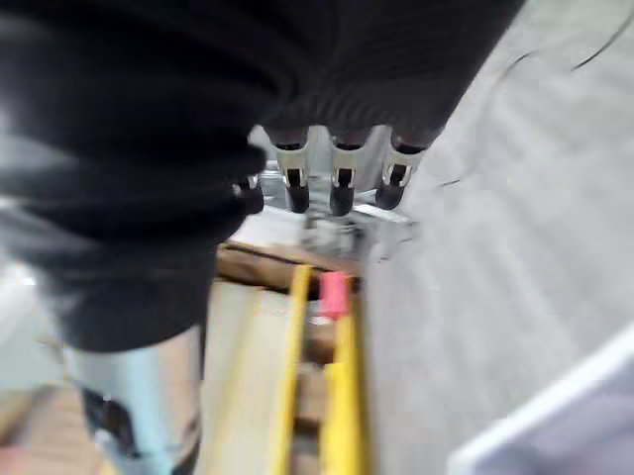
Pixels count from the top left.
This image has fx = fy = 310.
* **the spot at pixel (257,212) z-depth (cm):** 15.8
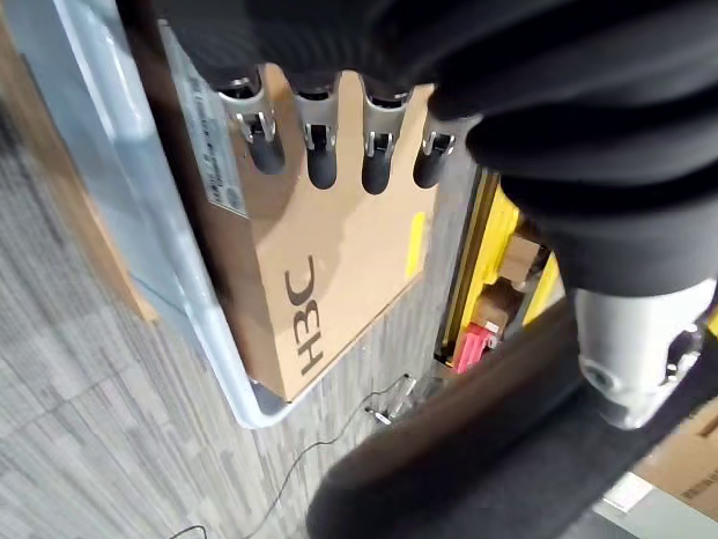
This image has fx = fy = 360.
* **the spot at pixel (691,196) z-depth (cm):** 5.1
